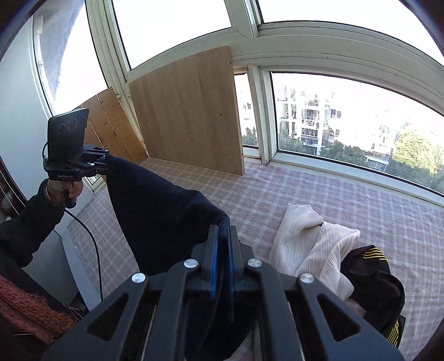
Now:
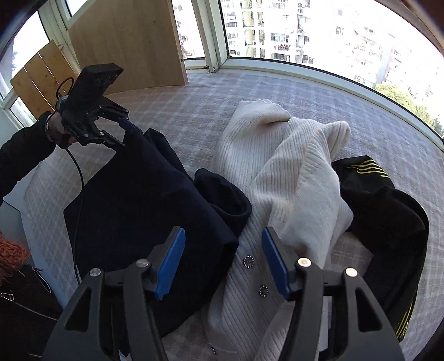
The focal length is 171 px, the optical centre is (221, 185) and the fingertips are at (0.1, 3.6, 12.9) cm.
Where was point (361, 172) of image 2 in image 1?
[366, 257]
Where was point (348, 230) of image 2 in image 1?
[351, 297]
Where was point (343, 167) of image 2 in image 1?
[353, 255]
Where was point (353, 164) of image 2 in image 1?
[361, 253]
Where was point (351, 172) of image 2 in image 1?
[358, 258]
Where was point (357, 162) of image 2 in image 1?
[364, 250]
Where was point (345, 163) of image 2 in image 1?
[355, 253]
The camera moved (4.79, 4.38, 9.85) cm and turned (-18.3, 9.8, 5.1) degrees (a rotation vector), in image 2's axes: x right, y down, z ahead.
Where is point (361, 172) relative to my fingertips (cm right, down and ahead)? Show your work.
Same point in image 1: (366, 257)
Lens distortion: too large to triangulate
Estimated depth ≈ 19.6 cm
Right of the camera ≈ 21.4 cm
Down from the camera ≈ -2.1 cm
From the fingertips = (right, down, depth) - fingertips = (21.4, -2.1, 19.6) - (0.1, 3.6, 12.9) = (21.3, -5.7, 6.7) cm
Would closing now pinch that exact spot? no
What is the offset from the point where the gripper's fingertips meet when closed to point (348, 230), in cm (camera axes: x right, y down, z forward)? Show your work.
Same point in image 1: (351, 297)
Lens distortion: too large to triangulate
Estimated depth ≈ 17.6 cm
Right of the camera ≈ 17.0 cm
Down from the camera ≈ 6.0 cm
From the fingertips = (right, down, depth) - fingertips = (17.0, 6.0, 17.6) - (0.1, 3.6, 12.9) = (16.9, 2.4, 4.7) cm
Would closing now pinch that exact spot? no
